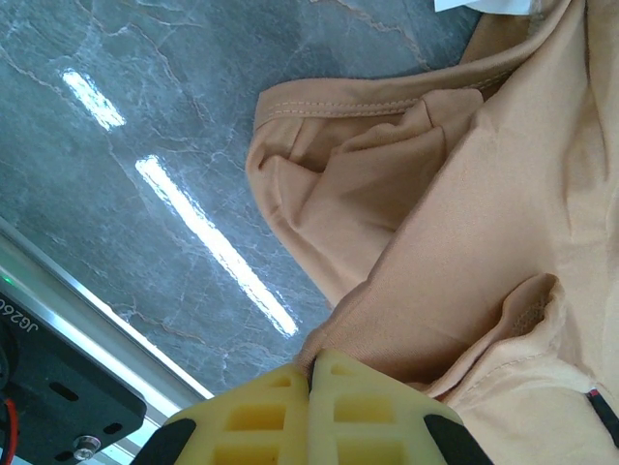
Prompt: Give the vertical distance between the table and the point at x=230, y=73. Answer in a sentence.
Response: Measured up from the table, the point at x=230, y=73 is at 0.0 cm.

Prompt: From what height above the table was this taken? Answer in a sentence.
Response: The lens's height over the table is 15.2 cm.

